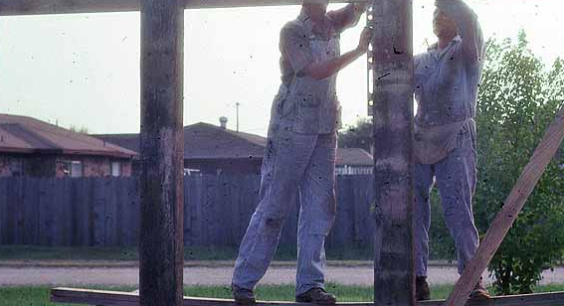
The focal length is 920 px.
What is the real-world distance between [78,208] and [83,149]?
597 cm

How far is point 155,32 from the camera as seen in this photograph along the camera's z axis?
14.4ft

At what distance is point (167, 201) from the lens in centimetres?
434

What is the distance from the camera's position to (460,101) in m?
5.42

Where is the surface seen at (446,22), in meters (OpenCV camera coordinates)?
(1.00, -0.80, 5.54)

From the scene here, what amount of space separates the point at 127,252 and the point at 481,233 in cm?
1496

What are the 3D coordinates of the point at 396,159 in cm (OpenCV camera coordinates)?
(52, 3, 412)

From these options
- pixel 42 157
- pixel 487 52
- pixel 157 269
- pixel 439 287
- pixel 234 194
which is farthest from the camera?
pixel 42 157

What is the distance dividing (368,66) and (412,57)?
25 centimetres

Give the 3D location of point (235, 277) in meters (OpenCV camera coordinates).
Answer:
(-0.28, 0.74, 5.47)

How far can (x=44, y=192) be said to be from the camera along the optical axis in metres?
26.4

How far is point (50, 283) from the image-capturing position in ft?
50.1

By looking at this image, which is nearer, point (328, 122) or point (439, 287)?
point (328, 122)

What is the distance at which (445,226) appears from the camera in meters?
9.39

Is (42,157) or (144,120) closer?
(144,120)

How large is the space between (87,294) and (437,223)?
468cm

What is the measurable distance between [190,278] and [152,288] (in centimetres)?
1156

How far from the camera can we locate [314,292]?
17.4ft

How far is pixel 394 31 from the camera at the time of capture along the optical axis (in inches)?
163

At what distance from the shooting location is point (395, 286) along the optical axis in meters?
4.10

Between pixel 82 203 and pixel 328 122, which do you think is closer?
pixel 328 122

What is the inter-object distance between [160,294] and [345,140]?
64802 millimetres

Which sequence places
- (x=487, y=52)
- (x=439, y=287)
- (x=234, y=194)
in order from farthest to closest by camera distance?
(x=234, y=194)
(x=439, y=287)
(x=487, y=52)
